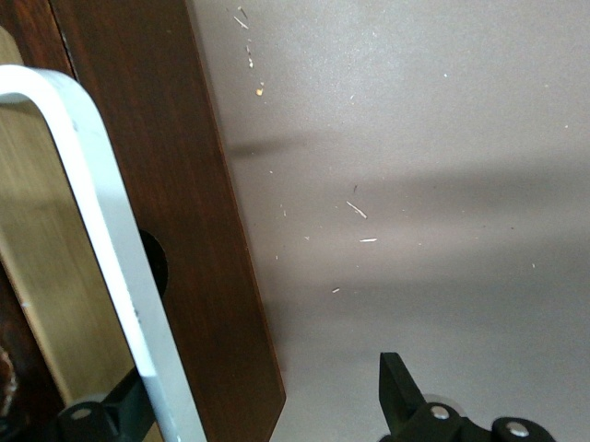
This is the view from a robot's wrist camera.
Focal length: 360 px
[request] How far back from the lens is the white bar handle at pixel x=102, y=230? Use mm.
[reply] 109
[request] Which one is less deep in the scene, the spot at pixel x=64, y=221 or the spot at pixel x=26, y=85?
[reply] spot at pixel x=26, y=85
[request] please estimate depth for the spot at pixel x=343, y=204
Use mm.
[reply] 246
[request] Can you tell how far the spot at pixel x=551, y=38 is from the camera? Use mm.
[reply] 186
[request] In three-dimensional space, how far apart are the white bar handle at pixel x=102, y=230 and the spot at pixel x=26, y=85? Use mm.
[reply] 46
